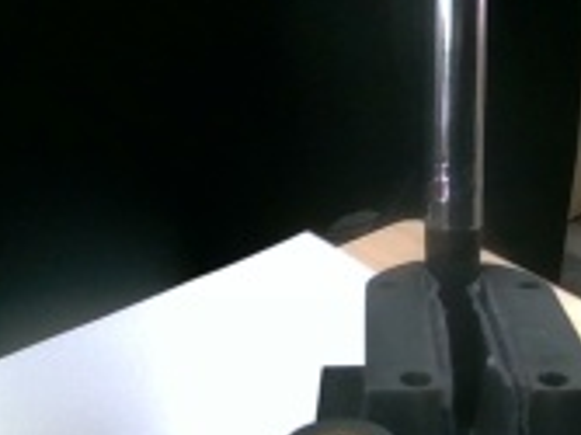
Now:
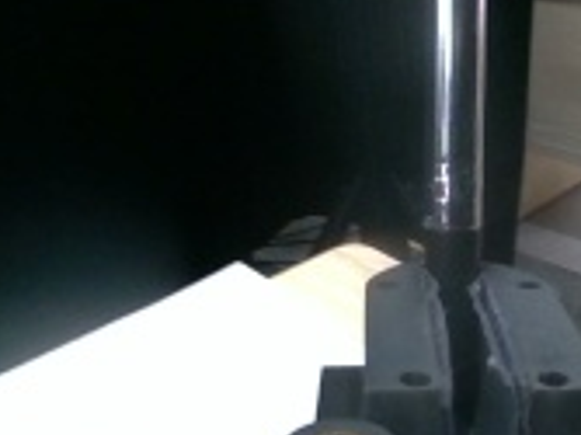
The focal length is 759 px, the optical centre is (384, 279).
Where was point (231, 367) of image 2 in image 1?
[304, 324]
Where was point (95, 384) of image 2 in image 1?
[180, 336]
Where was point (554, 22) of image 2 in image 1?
out of view
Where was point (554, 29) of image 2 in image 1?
out of view
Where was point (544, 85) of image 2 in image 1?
out of view
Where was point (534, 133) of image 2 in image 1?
out of view
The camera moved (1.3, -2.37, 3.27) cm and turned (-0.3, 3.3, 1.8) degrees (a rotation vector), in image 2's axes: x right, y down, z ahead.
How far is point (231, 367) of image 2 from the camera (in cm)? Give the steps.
Same point in image 1: (304, 324)
Lens distortion: small
Without the rotation = (304, 324) rotated by (0.3, -3.3, -1.8) degrees = (261, 324)
Shift in y = 324 − 367 = -43 px
Pixels from centre = 324 − 279 = 45 px
Depth = (focal length × move down − pixels from centre × move ahead) / shift = (759 × (-2.37) − 45 × 3.27) / (-43) = (-1798.83 − 147.15) / (-43) = -1945.98 / (-43) = 45.3 cm
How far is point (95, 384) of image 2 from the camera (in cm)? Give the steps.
Same point in image 1: (180, 336)
Lens distortion: small
Without the rotation = (180, 336) rotated by (0.3, -3.3, -1.8) degrees = (134, 340)
Shift in y = 340 − 384 = -44 px
Pixels from centre = 340 − 279 = 61 px
Depth = (focal length × move down − pixels from centre × move ahead) / shift = (759 × (-2.37) − 61 × 3.27) / (-44) = (-1798.83 − 199.47) / (-44) = -1998.3 / (-44) = 45.4 cm
